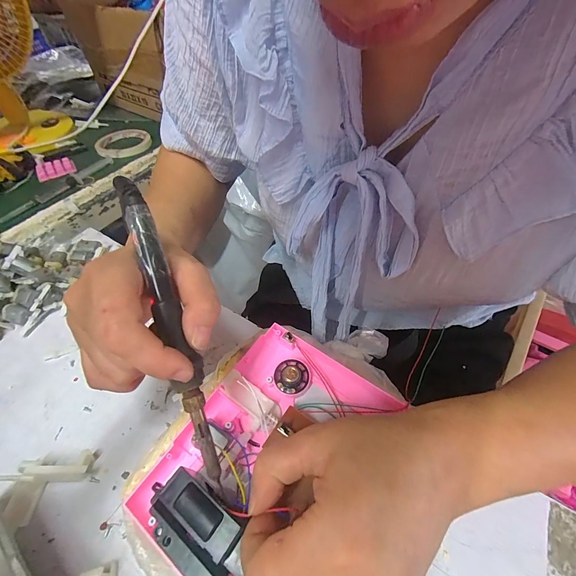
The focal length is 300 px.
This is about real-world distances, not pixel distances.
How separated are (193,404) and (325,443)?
7.8 cm

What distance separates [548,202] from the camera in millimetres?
170

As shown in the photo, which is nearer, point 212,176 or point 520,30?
point 520,30

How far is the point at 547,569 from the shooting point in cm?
19.8

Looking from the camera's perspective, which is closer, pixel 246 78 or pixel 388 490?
pixel 388 490

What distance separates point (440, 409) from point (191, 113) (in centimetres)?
32.8

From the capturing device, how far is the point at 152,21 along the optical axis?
46.3 cm

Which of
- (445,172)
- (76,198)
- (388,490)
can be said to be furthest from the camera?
(76,198)

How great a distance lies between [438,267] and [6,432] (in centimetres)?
38.6

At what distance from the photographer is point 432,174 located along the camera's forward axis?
189 millimetres

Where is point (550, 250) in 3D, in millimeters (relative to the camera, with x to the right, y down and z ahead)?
(175, -25, 198)

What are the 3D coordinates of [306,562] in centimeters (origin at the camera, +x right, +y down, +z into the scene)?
(0.7, 11.1, 12.0)

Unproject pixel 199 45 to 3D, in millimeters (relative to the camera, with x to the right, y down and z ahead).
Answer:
(-73, -201, 246)

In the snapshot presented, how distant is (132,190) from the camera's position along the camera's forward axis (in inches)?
7.10

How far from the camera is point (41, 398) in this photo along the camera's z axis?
10.80 inches

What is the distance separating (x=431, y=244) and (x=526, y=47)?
0.370 feet

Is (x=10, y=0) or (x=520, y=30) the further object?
(x=10, y=0)

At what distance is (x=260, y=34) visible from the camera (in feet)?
0.612

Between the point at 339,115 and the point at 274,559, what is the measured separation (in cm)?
23.9

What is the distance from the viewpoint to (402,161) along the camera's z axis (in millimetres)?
198

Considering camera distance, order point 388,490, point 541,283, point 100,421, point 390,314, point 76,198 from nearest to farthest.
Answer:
point 388,490, point 541,283, point 100,421, point 390,314, point 76,198

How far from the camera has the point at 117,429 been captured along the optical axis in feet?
0.846

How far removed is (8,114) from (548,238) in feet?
2.826
